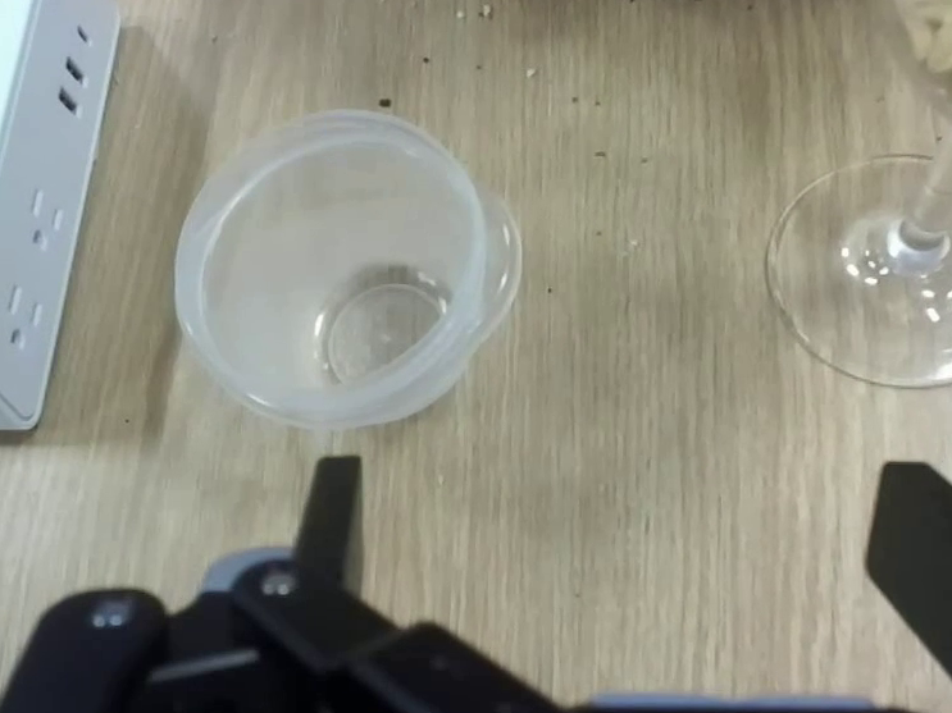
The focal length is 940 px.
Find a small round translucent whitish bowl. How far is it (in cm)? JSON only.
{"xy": [350, 243], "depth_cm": 31.2}
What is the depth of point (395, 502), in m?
0.294
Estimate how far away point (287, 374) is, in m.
0.300
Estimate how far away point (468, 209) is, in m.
0.259
